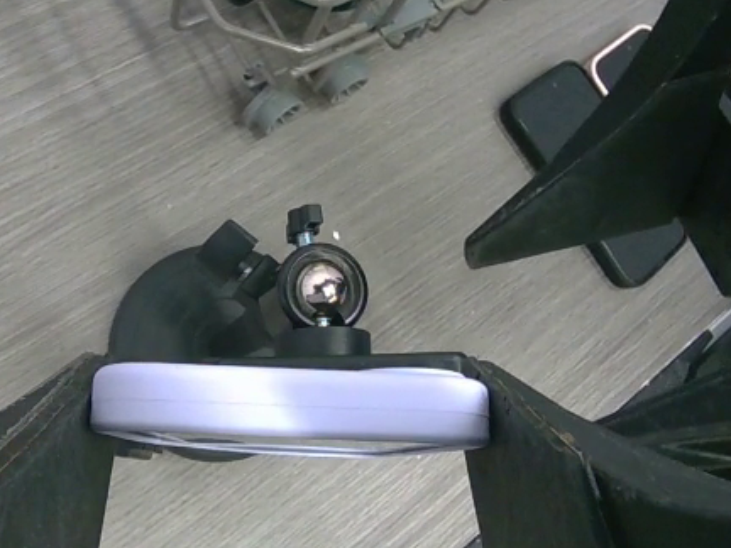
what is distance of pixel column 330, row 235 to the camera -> 15.1 inches.
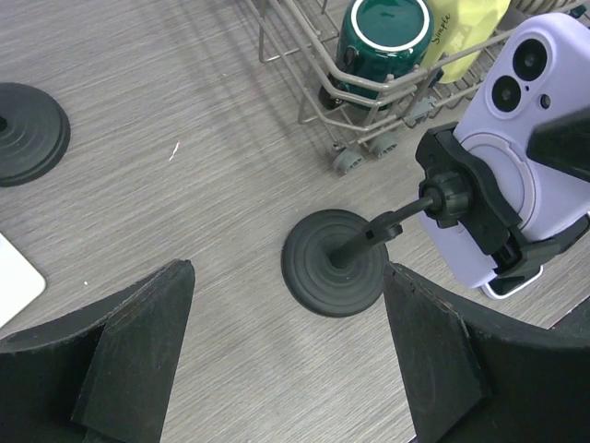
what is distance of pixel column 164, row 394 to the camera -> 4.5 inches.
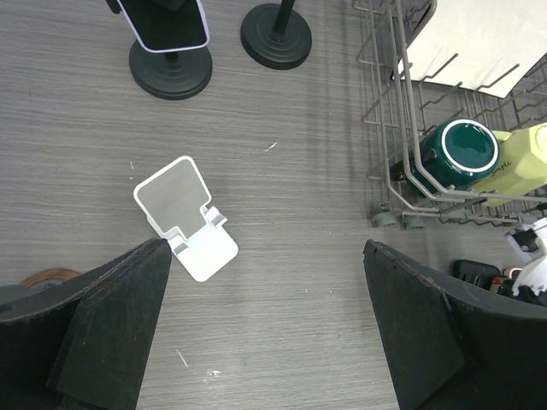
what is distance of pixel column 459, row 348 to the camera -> 3.0 inches.
